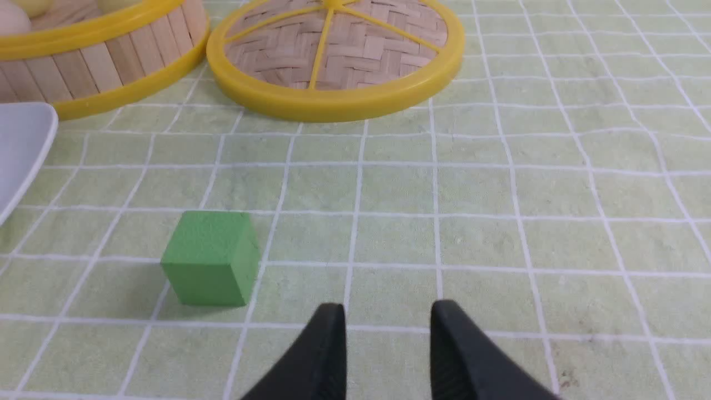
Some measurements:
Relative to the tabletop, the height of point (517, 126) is 0.0cm.
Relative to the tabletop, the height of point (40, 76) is 3.8cm.
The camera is 21.8cm above the tabletop.
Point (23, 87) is 3.2cm above the tabletop.
